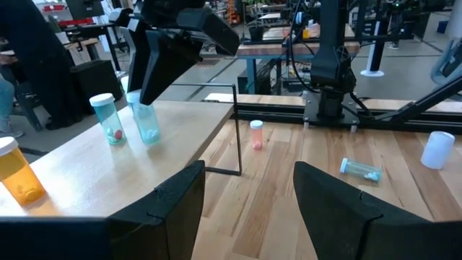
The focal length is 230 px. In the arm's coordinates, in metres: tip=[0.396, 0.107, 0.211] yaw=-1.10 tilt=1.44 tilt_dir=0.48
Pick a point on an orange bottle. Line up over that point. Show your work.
Orange bottle: pixel (18, 178)
Spot straight below the gripper: below the picture
Gap right in the picture ≈ -0.211 m
Gap up in the picture ≈ 0.079 m
Picture right, in the arm's axes = (cos(yaw), sin(yaw)) = (cos(-1.10), sin(-1.10)) = (0.454, -0.891)
Picture up, in the arm's axes = (-sin(yaw), cos(yaw)) = (0.891, 0.454)
Move = gap right × picture right + gap up × picture up = -0.211 × (0.454, -0.891) + 0.079 × (0.891, 0.454) = (-0.025, 0.224) m
Target = tip + move = (0.396, 0.107) + (-0.025, 0.224) = (0.371, 0.331) m
Distance to move = √((-0.025)² + 0.224²) = 0.225 m
Lined up before moving (within 0.02 m)? 0.225 ≥ 0.02, so no
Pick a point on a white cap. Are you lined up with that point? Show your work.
White cap: pixel (102, 100)
Spot straight below the gripper: below the picture
Gap right in the picture ≈ -0.167 m
Gap up in the picture ≈ 0.174 m
Picture right, in the arm's axes = (cos(yaw), sin(yaw)) = (cos(-1.10), sin(-1.10)) = (0.454, -0.891)
Picture up, in the arm's axes = (-sin(yaw), cos(yaw)) = (0.891, 0.454)
Move = gap right × picture right + gap up × picture up = -0.167 × (0.454, -0.891) + 0.174 × (0.891, 0.454) = (0.079, 0.228) m
Target = tip + move = (0.396, 0.107) + (0.079, 0.228) = (0.475, 0.335) m
Distance to move = √(0.079² + 0.228²) = 0.241 m
Lined up (within 0.02 m)? 0.241 ≥ 0.02, so no
